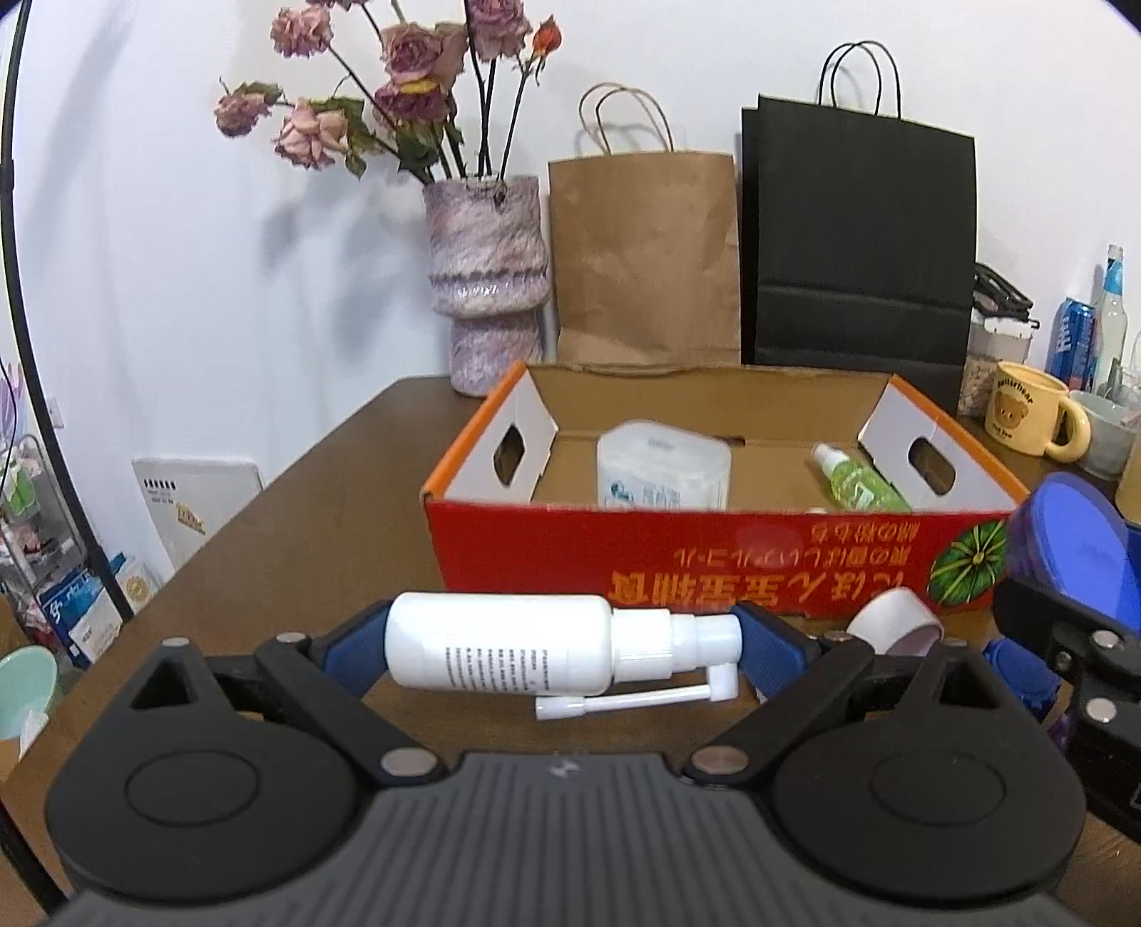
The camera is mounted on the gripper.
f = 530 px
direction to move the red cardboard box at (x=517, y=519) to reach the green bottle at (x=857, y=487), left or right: right
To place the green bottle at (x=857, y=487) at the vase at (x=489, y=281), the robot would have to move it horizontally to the left in the image.
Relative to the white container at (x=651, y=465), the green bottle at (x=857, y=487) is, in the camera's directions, 15.9 cm right, 1.3 cm down and 7.8 cm forward.
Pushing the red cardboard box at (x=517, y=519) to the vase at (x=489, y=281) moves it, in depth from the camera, farther
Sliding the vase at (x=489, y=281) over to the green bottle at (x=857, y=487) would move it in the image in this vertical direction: down.
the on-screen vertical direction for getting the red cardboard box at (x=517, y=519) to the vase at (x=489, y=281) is up
